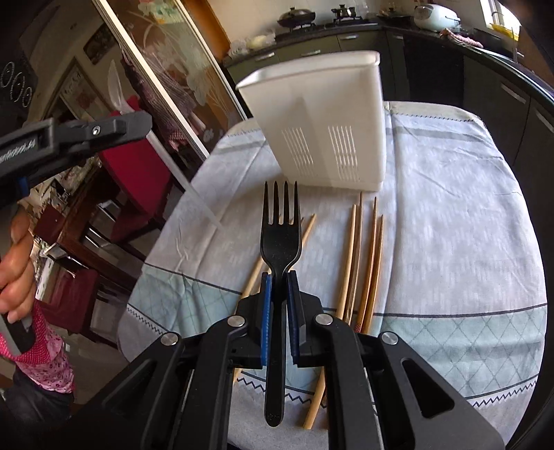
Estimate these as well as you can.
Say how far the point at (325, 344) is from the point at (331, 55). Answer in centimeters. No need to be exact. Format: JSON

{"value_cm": 25}

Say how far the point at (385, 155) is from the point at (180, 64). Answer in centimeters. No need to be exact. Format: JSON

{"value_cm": 119}

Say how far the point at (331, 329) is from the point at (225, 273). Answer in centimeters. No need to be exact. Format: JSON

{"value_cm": 21}

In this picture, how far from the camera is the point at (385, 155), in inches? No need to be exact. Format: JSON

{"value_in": 8}

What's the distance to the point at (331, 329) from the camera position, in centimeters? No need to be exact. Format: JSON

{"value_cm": 7}

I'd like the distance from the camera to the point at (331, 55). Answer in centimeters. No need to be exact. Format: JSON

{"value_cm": 16}

